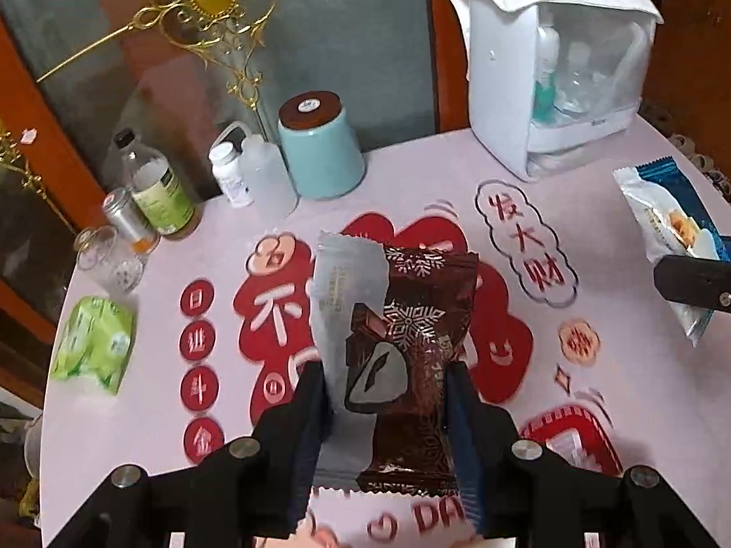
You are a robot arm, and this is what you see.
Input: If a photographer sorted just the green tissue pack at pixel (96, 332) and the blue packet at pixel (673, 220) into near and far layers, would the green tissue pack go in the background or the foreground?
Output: the background
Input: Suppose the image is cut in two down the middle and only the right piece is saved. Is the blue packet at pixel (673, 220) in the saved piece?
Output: yes
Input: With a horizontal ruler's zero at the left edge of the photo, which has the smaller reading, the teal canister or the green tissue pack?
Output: the green tissue pack
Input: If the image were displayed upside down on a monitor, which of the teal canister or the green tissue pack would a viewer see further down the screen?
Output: the teal canister
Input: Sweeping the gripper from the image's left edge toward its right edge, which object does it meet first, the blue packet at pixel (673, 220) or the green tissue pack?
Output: the green tissue pack
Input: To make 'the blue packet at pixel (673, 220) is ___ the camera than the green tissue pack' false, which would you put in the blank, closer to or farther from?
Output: farther from
